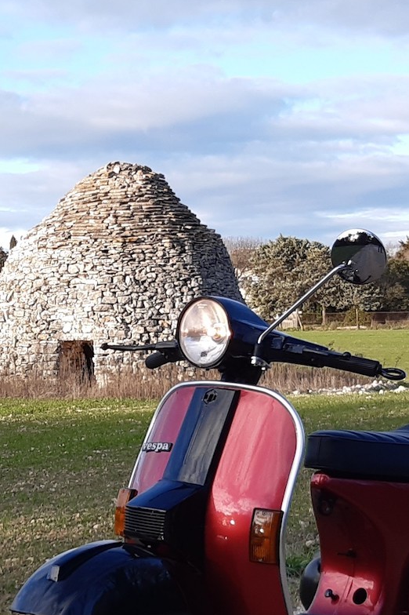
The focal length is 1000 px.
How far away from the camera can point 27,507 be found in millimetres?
9056

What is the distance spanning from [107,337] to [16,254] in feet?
12.8

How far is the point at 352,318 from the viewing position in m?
64.0

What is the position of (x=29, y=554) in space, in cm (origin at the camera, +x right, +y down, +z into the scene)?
(-125, 176, 707)

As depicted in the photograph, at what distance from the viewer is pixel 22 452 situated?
532 inches

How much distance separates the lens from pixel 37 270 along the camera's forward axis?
25.7 m

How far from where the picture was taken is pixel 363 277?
3460mm

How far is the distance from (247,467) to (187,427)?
30 centimetres

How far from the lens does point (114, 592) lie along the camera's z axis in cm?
302

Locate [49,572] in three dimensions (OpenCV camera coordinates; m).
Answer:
(-0.49, 0.84, 3.14)

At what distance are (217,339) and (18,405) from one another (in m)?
18.7

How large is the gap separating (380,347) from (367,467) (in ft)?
146

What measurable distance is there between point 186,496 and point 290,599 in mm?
474

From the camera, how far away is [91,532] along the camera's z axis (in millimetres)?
7654

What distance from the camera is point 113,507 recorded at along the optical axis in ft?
28.7

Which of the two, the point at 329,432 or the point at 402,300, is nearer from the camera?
the point at 329,432

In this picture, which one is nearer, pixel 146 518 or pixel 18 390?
pixel 146 518

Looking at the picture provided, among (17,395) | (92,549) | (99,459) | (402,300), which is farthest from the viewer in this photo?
(402,300)

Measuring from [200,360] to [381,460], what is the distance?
0.77 m

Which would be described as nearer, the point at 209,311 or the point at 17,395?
the point at 209,311

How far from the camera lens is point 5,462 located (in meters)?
12.5

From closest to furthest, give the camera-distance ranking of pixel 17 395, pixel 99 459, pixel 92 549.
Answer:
pixel 92 549 < pixel 99 459 < pixel 17 395

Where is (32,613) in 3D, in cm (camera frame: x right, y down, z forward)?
(-53, 94, 303)
